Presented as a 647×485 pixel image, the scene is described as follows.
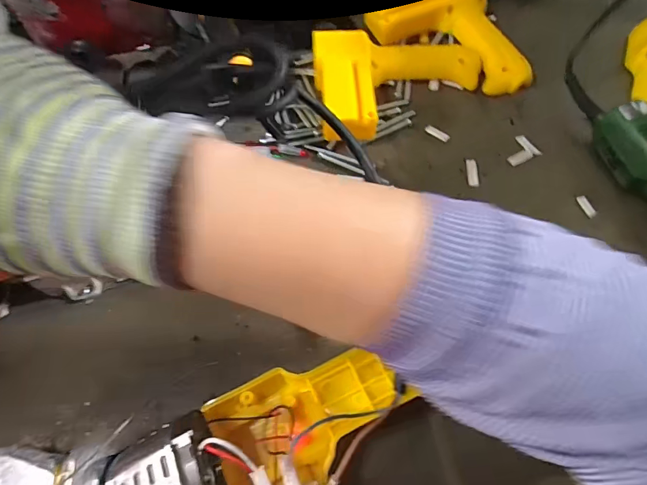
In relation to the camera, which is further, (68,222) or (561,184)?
(561,184)

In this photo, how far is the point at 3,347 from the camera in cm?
27.1

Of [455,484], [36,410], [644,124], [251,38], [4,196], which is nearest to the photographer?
[4,196]

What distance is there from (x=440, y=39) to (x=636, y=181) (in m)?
0.222

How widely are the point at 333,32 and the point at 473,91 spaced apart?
13.6 cm

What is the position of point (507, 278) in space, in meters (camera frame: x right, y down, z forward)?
(0.061, 0.012, 0.132)

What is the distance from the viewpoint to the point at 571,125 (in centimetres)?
33.6

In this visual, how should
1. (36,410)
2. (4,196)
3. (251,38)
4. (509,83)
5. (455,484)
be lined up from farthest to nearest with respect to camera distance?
(251,38) > (509,83) > (36,410) > (455,484) > (4,196)

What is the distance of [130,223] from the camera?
12.8 cm

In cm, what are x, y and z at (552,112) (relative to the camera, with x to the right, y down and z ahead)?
(19.8, -11.3, 34.8)

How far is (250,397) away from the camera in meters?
0.229

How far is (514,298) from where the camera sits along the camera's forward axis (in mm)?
131

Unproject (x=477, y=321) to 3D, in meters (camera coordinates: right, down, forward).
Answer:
(0.050, 0.026, 0.132)

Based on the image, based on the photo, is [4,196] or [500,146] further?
[500,146]

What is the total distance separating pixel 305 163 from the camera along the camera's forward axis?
1.089ft

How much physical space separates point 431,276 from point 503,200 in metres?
0.223

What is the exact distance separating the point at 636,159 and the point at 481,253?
0.804 ft

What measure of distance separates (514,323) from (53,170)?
0.517 feet

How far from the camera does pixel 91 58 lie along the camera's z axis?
37.9 cm

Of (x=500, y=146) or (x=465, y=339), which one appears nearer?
(x=465, y=339)

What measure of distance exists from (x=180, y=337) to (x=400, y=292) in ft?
0.619

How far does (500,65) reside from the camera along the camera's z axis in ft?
1.182

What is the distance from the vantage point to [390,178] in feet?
1.082
